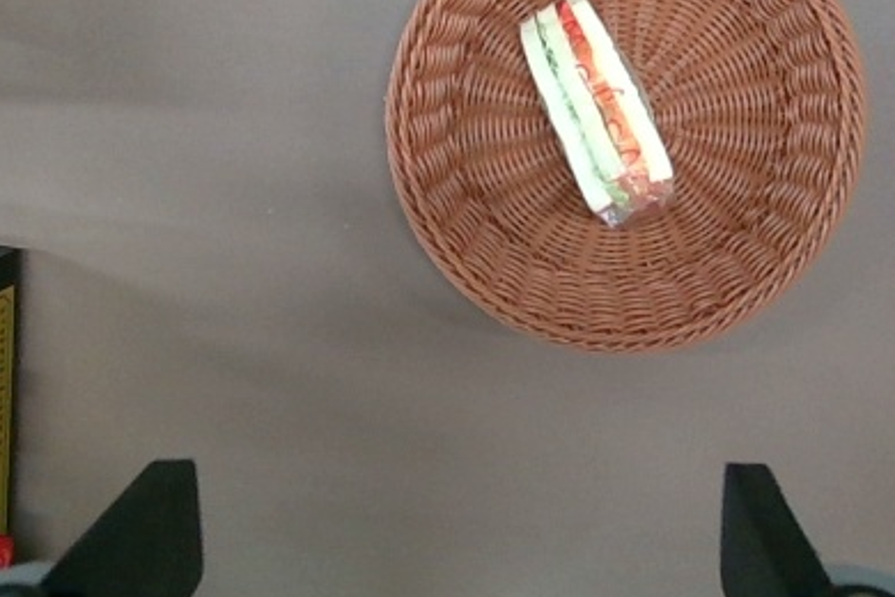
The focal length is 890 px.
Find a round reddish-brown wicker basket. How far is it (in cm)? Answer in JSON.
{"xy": [724, 17], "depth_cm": 57.3}
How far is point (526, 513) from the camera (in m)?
0.658
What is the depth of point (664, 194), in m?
0.482
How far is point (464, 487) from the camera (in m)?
0.654
